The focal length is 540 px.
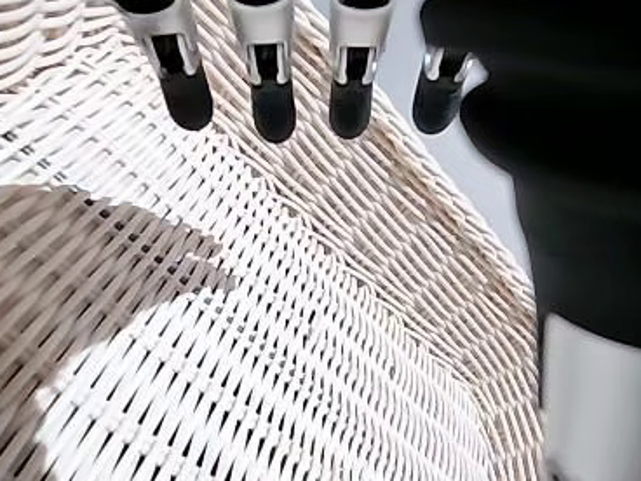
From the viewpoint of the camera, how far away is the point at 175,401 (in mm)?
152

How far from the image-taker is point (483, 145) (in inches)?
2.52

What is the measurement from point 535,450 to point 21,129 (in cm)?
27.0

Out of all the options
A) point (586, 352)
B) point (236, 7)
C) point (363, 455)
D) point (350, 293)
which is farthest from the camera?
point (350, 293)

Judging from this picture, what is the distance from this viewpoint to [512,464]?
0.898 feet

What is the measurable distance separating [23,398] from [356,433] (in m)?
0.127

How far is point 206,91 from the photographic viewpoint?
0.416 ft

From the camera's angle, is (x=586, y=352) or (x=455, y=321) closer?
(x=586, y=352)

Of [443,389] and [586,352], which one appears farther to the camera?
[443,389]

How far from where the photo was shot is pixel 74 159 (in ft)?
0.551

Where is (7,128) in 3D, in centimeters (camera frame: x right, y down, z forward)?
(-9.1, -3.2, 15.4)

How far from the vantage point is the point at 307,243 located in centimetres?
25.0

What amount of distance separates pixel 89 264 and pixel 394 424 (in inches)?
5.69

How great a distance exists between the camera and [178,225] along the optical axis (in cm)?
19.0

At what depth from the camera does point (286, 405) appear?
187mm

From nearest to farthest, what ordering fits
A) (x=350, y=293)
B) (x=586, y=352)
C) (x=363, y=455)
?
(x=586, y=352) → (x=363, y=455) → (x=350, y=293)

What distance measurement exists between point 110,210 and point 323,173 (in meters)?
0.108

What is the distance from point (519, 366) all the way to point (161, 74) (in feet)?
0.839

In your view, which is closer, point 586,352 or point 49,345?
point 586,352

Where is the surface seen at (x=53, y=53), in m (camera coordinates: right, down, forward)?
(-0.088, -0.061, 0.176)

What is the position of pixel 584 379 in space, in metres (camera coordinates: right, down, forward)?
(0.032, 0.017, 0.068)

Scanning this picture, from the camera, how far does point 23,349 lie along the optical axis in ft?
0.407

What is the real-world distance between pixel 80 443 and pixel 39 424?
0.011 m
